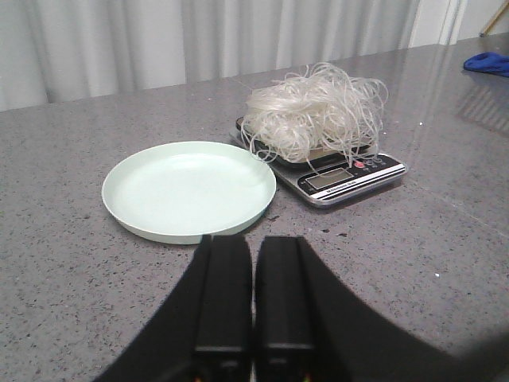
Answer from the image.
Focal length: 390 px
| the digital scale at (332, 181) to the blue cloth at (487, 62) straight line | 27 in |
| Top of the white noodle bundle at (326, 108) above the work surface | 4 in |
